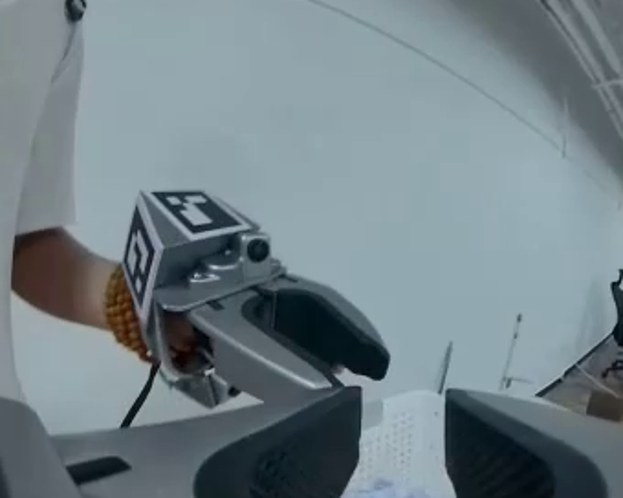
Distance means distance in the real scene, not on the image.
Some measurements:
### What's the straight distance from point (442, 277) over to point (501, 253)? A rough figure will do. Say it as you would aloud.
four hundred fifty millimetres

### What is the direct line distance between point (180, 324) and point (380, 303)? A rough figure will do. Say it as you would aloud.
nine hundred eight millimetres

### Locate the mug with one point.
not in frame

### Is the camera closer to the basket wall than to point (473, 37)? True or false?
true

